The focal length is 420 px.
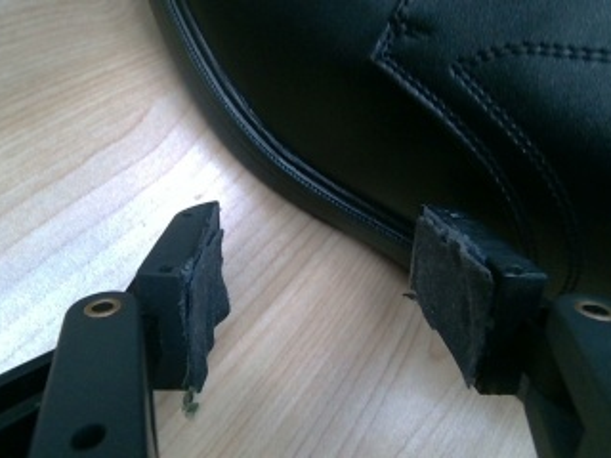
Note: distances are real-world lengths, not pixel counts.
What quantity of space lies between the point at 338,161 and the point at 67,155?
3.34 inches

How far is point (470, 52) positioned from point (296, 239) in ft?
0.256

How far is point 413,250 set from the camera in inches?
4.29

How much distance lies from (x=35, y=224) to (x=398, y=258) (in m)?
0.110

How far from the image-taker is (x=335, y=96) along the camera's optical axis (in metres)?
0.119

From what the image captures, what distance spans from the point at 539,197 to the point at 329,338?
7.4cm

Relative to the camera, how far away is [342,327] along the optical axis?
0.452ft

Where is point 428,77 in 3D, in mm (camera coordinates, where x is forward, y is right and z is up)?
(91, 26, 33)

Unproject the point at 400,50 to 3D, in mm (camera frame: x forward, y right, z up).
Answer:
(106, 24, 45)

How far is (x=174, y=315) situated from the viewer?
0.072 m

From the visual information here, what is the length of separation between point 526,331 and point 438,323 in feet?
0.068

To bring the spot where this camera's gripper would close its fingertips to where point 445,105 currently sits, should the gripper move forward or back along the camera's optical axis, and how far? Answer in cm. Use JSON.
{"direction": "back", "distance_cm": 2.2}

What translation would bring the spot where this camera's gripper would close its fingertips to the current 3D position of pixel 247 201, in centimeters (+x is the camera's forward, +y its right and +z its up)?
(2.9, -2.2, 1.1)

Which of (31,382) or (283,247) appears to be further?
(283,247)

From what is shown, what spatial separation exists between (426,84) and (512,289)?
47 millimetres

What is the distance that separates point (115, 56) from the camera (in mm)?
142

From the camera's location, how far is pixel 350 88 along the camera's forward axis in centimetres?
11.5

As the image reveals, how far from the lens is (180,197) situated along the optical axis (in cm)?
13.3

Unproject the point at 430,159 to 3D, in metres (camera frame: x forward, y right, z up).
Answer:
(0.098, 0.029, 0.016)

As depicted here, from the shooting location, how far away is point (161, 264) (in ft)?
0.241

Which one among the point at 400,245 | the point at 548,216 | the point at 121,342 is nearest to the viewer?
the point at 121,342

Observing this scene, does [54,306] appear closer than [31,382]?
No

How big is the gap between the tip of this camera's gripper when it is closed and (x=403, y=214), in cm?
2.5

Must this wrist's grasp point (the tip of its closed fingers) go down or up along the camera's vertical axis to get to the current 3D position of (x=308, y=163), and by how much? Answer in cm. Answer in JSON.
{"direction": "up", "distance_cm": 2.4}

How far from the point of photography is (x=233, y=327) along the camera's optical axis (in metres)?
0.125

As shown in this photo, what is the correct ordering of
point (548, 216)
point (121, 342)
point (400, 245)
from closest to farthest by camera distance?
point (121, 342)
point (548, 216)
point (400, 245)

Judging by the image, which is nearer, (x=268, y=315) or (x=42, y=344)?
(x=42, y=344)
